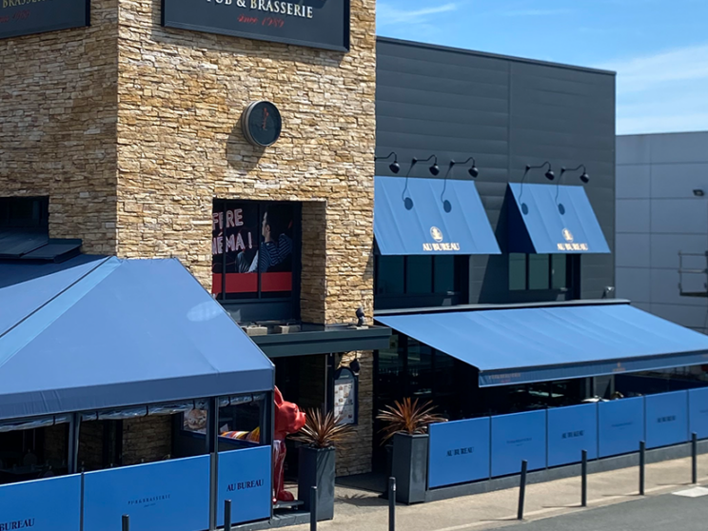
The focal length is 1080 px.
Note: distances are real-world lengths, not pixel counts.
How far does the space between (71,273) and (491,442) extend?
27.8 feet

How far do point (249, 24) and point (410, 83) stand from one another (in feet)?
17.6

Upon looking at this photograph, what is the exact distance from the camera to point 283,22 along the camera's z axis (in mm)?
19721

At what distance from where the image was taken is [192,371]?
15.5 meters

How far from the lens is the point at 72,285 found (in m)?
16.4

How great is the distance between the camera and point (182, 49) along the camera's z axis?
18291 millimetres

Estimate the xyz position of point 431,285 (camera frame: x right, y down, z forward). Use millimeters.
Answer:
(1737, 439, 24274)

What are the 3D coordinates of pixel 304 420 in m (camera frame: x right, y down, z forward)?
(-0.83, 2.57, 17.83)

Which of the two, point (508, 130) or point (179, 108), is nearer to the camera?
point (179, 108)

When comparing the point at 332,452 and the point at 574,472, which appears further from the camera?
the point at 574,472

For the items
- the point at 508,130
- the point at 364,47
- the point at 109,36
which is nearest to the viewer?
the point at 109,36

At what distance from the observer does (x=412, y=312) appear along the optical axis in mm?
23087

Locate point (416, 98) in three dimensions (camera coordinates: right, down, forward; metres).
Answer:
(1.36, -3.66, 23.74)

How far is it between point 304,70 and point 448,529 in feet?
28.7

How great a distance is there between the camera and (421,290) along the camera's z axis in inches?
947

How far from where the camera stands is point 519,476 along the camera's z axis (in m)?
21.0

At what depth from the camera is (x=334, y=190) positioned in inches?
816

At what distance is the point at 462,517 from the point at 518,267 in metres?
9.63

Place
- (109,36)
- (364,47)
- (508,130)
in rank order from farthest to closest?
(508,130)
(364,47)
(109,36)

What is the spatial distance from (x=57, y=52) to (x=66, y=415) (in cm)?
704

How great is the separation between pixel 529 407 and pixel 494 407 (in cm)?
99

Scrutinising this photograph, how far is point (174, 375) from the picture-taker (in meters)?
15.3
